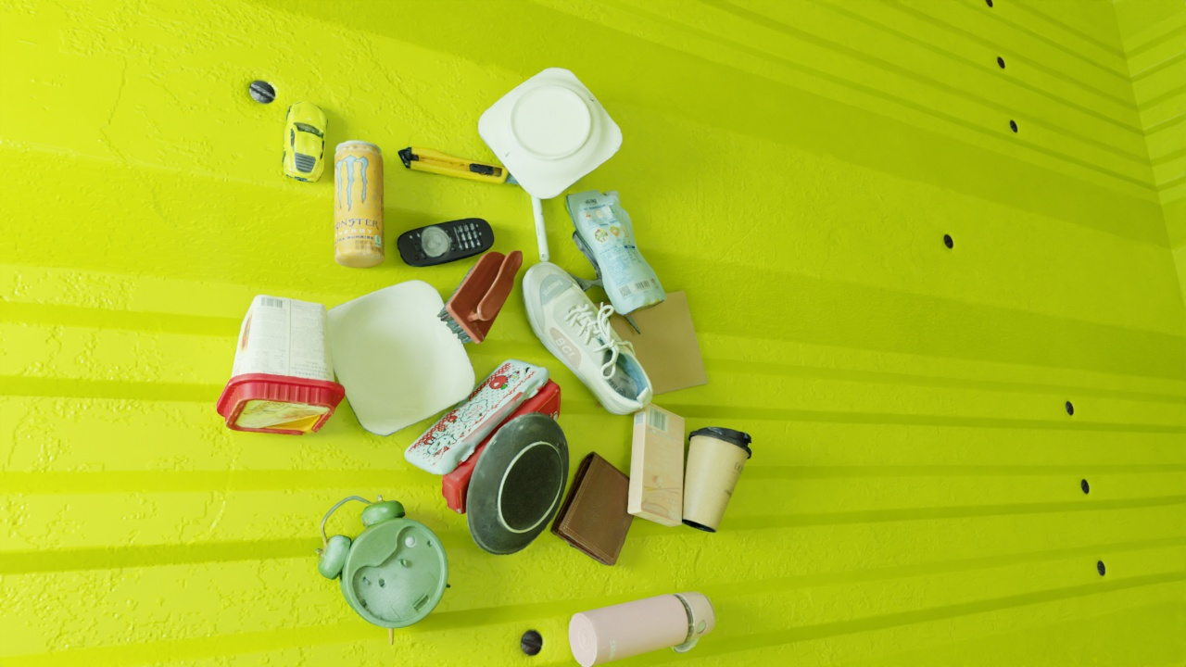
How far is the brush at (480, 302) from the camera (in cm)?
106.9
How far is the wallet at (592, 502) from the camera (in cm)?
112.5
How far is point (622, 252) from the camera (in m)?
1.200
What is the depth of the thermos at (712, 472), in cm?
120.3
